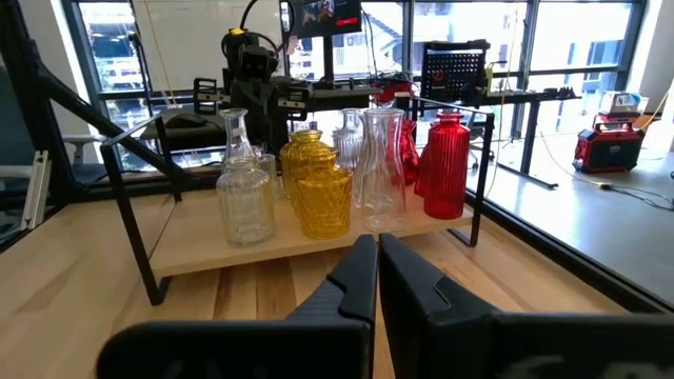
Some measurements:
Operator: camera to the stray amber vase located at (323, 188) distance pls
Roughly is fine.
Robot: 15 inches
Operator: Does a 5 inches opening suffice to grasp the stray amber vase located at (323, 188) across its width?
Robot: yes
